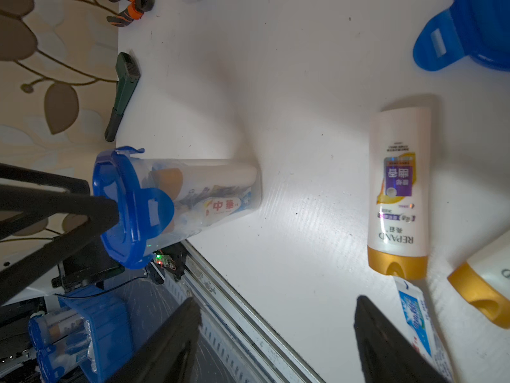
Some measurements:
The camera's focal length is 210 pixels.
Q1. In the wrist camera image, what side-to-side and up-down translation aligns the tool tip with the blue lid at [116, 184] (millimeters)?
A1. Left 111 mm; up 23 mm

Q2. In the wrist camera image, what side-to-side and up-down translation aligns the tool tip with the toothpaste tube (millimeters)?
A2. Right 114 mm; down 82 mm

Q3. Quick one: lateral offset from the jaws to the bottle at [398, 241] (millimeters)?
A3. Right 92 mm

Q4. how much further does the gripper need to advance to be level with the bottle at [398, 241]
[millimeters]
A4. 63 mm

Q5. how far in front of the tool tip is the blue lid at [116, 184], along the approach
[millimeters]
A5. 71 mm

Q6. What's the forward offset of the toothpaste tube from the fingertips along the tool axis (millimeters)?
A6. 38 mm

